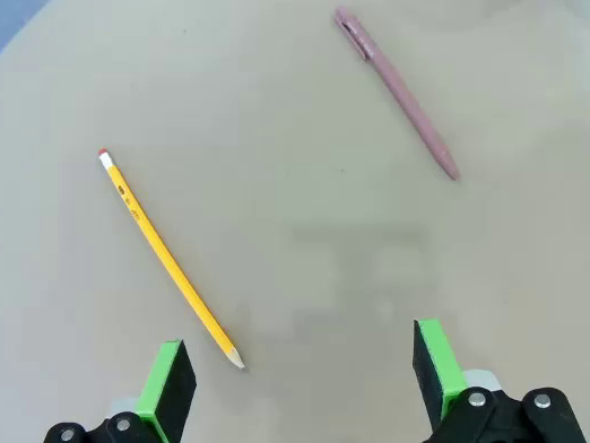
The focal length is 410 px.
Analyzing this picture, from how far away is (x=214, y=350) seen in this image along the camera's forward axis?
0.26 meters

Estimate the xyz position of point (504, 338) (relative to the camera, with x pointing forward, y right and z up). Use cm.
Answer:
(22.6, 13.1, -7.3)

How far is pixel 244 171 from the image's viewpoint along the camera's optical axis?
0.26m

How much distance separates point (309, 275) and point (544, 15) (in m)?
0.26

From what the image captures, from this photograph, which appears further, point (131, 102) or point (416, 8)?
point (131, 102)

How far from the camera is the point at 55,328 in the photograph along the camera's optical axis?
0.906ft

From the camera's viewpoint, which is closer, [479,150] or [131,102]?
[479,150]

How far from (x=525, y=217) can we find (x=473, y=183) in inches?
1.61

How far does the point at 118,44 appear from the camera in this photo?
294mm

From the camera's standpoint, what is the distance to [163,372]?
120mm

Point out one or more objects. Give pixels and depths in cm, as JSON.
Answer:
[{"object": "pink pen", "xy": [397, 93], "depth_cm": 25.1}, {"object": "yellow pencil", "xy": [163, 257], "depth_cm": 25.9}]

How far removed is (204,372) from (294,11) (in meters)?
0.26

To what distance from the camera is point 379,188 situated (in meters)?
0.25

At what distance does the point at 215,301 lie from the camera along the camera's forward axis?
0.26 metres

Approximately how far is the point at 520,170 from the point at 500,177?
1.6 centimetres

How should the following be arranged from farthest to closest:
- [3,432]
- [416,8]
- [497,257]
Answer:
[3,432], [416,8], [497,257]

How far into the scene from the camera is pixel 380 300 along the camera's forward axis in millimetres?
241

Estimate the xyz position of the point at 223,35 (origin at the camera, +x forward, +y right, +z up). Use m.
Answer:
(0.278, -0.053, 0.137)
